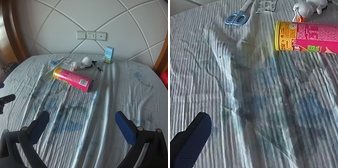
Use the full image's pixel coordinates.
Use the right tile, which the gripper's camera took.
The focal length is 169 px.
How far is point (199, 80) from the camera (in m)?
0.37
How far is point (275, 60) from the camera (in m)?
0.38
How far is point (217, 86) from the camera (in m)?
0.36
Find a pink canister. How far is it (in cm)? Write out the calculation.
Pixel: (321, 42)
Opposite edges: (320, 52), (322, 24)
Size in the image = sqrt((322 - 320)^2 + (52 - 24)^2) = 28 px
Physical size: about 6.1 cm
Depth = focal length * physical size / size in the image = 169 * 6.1 / 28 = 36.8 cm
